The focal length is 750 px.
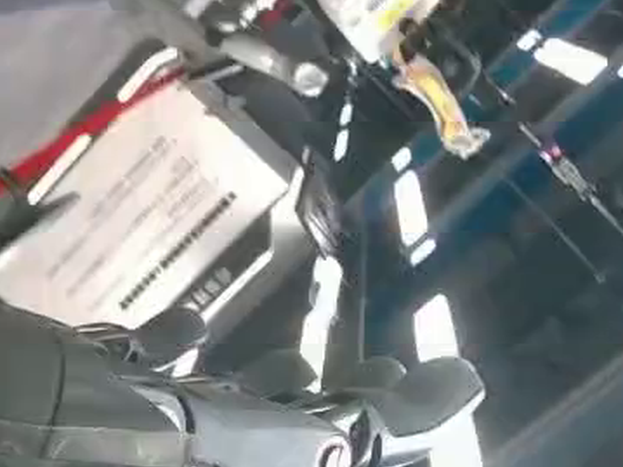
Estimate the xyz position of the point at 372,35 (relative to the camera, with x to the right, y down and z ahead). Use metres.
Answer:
(0.163, -0.535, 1.999)

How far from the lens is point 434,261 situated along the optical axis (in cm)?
447.5

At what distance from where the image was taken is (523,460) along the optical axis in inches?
94.94

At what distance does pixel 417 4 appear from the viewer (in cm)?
196.5

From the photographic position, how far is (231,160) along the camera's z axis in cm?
655.8

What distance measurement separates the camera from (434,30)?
207.9 cm

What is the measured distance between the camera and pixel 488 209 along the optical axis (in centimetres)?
430.3

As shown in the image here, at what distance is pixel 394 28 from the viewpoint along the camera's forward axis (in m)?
2.006

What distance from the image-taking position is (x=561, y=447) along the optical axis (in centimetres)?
237.2

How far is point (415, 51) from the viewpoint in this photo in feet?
6.765
